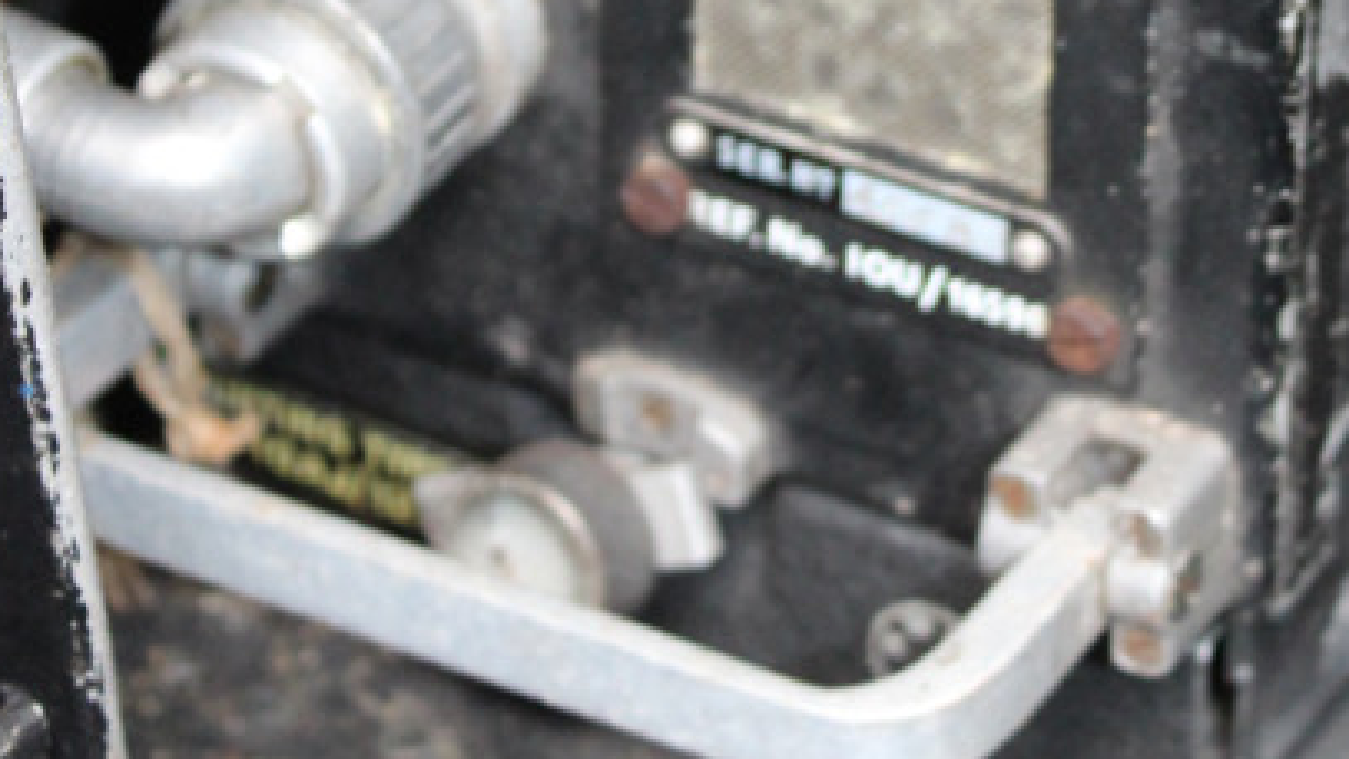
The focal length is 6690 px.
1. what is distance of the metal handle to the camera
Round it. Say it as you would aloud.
ninety-one centimetres
